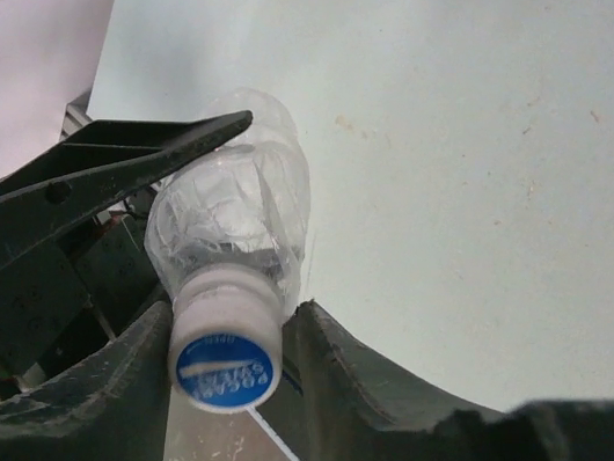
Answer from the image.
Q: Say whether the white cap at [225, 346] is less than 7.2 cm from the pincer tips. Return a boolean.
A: true
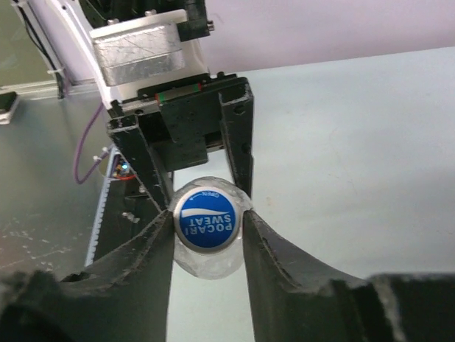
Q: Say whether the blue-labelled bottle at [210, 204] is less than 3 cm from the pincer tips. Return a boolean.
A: true
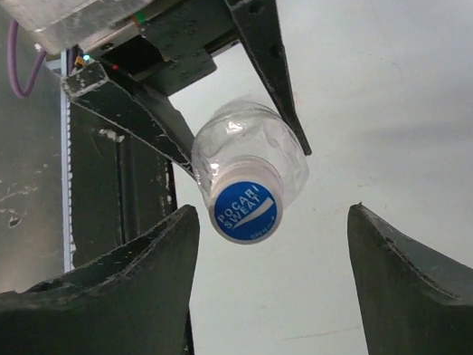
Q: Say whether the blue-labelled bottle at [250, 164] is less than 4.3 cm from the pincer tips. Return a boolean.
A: true
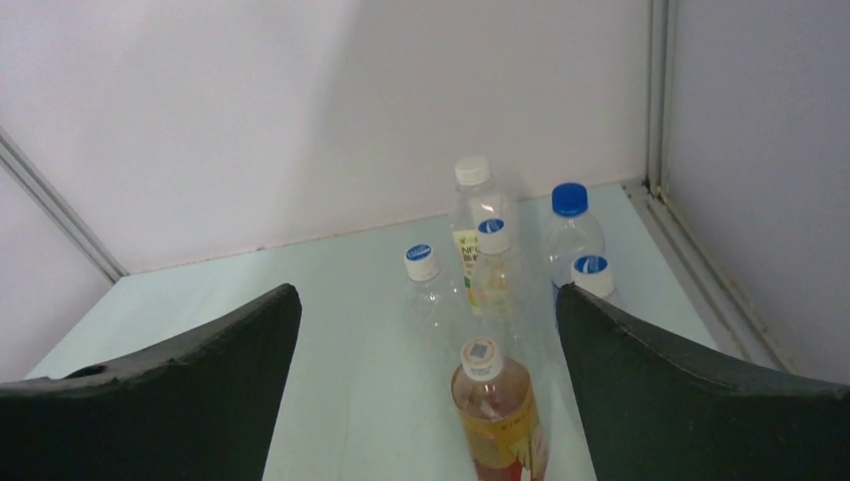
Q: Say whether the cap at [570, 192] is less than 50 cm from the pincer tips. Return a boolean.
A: true
